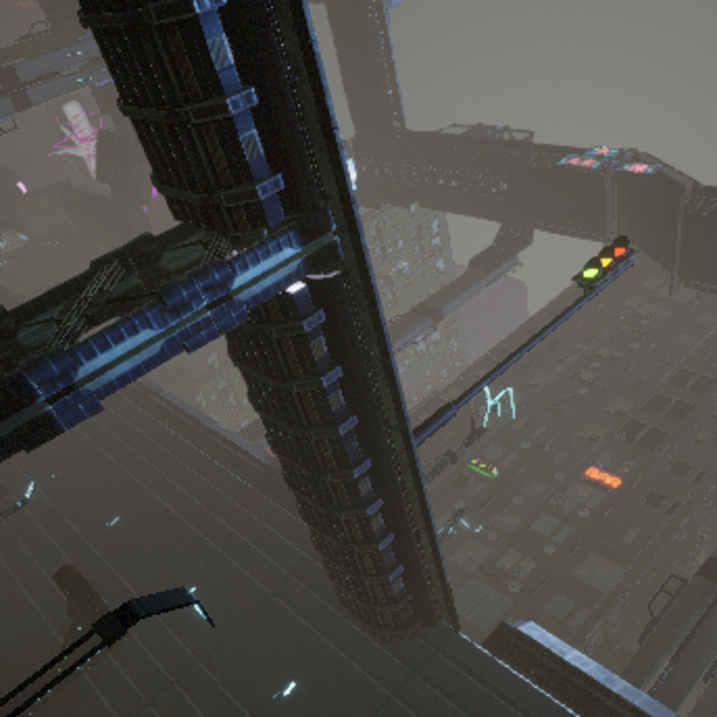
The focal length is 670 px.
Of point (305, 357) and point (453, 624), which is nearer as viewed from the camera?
point (305, 357)

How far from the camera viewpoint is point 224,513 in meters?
26.4

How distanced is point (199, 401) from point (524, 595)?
46.2 meters

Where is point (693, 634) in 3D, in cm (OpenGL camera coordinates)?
(1214, -996, -2202)

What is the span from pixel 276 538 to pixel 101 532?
8.13m

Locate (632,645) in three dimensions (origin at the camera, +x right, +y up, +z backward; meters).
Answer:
(16.25, -16.91, -36.15)

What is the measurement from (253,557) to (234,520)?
7.80 ft

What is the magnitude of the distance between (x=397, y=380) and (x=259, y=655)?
11674 mm

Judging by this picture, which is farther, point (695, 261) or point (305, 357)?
point (695, 261)

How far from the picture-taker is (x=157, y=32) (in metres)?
11.0

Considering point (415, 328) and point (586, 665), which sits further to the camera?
point (415, 328)

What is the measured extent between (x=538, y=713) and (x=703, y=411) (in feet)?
96.1

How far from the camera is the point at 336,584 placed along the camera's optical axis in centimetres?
1942

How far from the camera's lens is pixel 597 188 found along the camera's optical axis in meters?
43.0

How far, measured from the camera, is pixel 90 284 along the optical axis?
12.7 meters

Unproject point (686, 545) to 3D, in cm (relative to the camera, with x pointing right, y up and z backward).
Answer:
(1926, -1089, -3646)

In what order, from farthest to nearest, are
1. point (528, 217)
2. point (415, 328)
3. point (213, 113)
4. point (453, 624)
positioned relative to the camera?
point (528, 217), point (415, 328), point (453, 624), point (213, 113)

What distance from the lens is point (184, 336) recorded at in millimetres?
11826

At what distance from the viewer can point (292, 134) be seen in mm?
12013

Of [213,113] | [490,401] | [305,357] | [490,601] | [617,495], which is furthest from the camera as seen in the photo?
[617,495]

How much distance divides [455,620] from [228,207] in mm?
13797

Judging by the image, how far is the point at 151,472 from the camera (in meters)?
29.9

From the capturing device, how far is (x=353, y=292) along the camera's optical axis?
14.2 m
